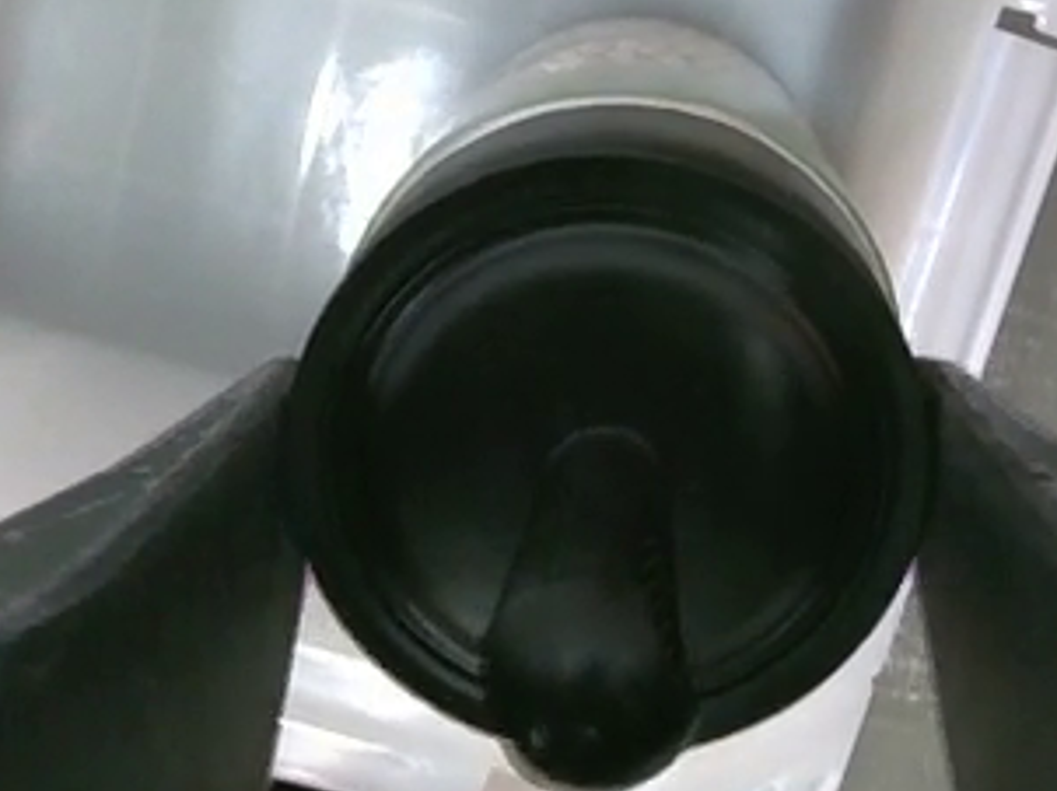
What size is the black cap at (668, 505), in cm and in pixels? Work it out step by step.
Physical size ≈ 5.5 cm
Endpoints: (391, 229), (832, 669)
Size in the image = √((832 − 391)² + (669 − 229)²) = 623 px
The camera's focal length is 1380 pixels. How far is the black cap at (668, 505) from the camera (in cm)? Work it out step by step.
Depth = focal length × physical size ÷ size in the image = 1380 × 5.5 ÷ 623 = 12.2 cm
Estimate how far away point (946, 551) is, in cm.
12.8
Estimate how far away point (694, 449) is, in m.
0.116
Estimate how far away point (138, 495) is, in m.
0.102
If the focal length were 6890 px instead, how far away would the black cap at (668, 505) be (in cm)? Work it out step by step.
Depth = focal length × physical size ÷ size in the image = 6890 × 5.5 ÷ 623 = 60.8 cm
